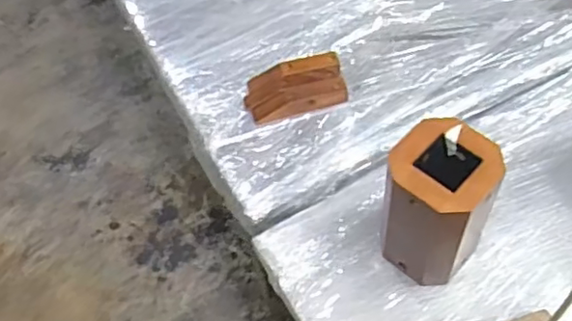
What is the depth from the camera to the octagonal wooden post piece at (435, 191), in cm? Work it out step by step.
Edge pixels: (443, 117), (443, 284)
Physical span across the line of sight ≈ 17.6 cm
Apparent span = 284 - 117 = 167 px
Focal length ≈ 630 px
Distance from the camera = focal length · physical span / apparent span = 630 · 17.6 / 167 = 66.4 cm
